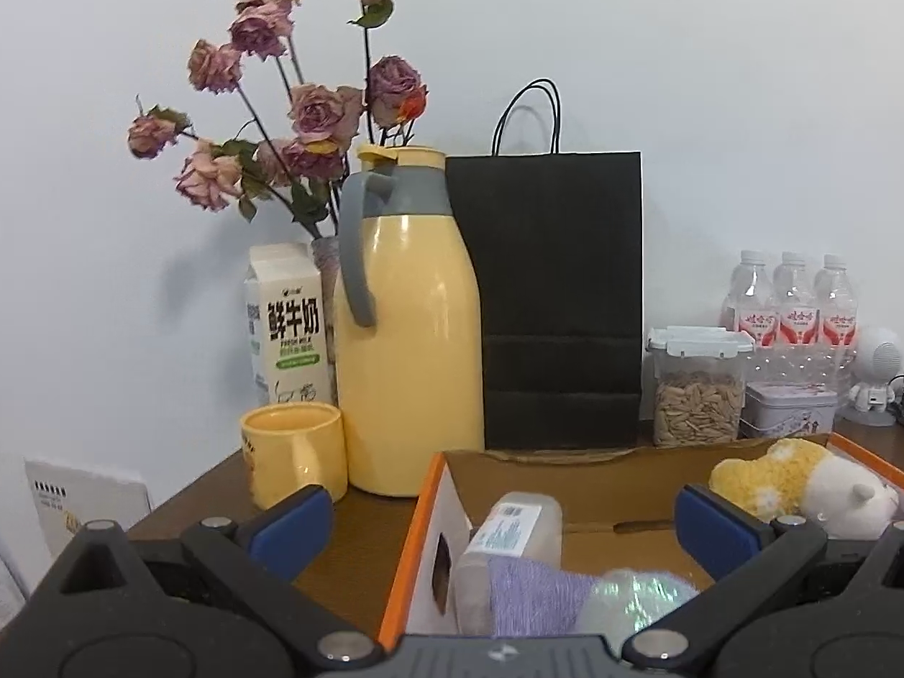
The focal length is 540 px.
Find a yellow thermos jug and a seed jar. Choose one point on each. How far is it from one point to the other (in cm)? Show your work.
Yellow thermos jug: pixel (408, 323), depth ≈ 44.5 cm
Seed jar: pixel (700, 387), depth ≈ 55.5 cm
Offset in the image plane ≈ 29.8 cm
Depth offset = 55.5 - 44.5 = 11.0 cm
Total distance = √(offset in the image plane² + depth offset²) = √(29.8² + 11.0²) = 31.8 cm
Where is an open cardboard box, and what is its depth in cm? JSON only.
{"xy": [430, 488], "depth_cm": 32.4}
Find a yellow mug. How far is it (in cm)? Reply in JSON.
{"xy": [293, 452], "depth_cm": 39.6}
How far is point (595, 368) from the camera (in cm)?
57.9
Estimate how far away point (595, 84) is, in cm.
62.7
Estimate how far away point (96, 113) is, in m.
0.676
